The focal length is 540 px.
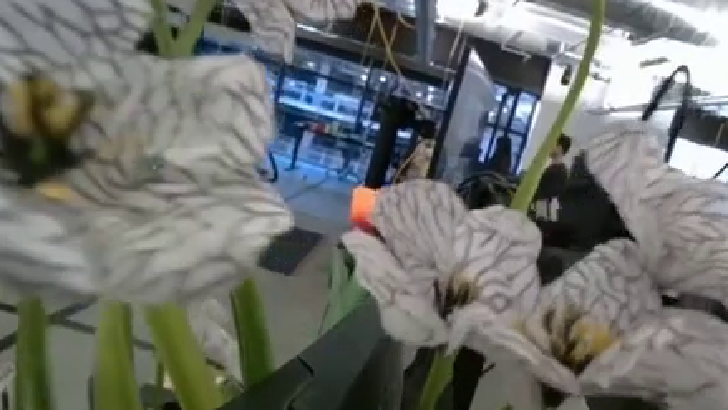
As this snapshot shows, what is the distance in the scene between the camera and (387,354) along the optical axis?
84 mm

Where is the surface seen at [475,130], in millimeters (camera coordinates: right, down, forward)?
(323, -215, 1523)

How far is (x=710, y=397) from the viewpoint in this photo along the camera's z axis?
0.191ft

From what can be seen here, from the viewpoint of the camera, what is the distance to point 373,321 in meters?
0.089

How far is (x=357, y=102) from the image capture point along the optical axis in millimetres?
5448

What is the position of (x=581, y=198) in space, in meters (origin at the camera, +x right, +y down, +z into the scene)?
(0.165, -0.005, 0.391)

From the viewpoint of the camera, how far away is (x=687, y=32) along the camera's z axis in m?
3.894

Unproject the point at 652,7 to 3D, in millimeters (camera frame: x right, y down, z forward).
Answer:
(2191, -1506, 3823)

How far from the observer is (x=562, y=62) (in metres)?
5.025

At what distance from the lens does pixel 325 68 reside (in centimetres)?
550.3

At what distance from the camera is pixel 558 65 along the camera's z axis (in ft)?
16.443

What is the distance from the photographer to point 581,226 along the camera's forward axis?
0.386 m
